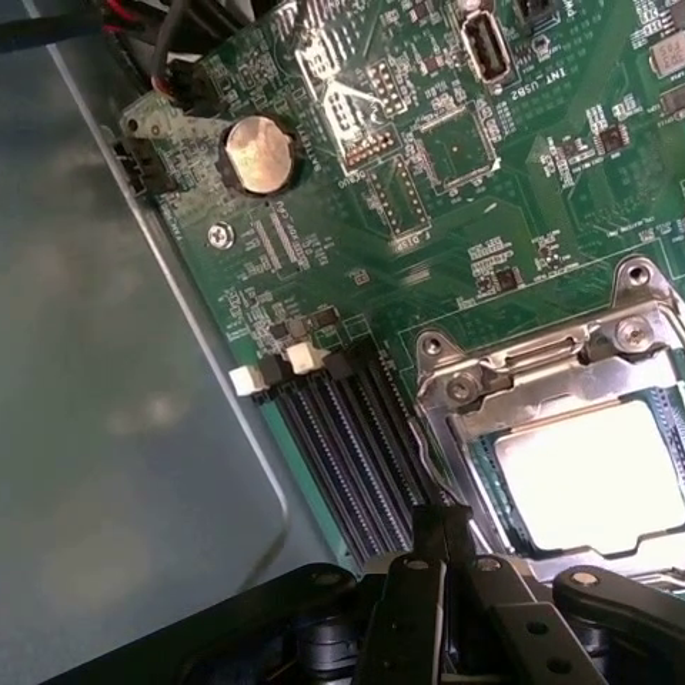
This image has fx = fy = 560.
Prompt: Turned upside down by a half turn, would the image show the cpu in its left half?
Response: yes

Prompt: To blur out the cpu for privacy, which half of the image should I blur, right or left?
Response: right

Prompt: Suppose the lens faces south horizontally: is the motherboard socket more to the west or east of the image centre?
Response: west

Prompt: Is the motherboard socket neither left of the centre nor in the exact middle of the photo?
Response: yes

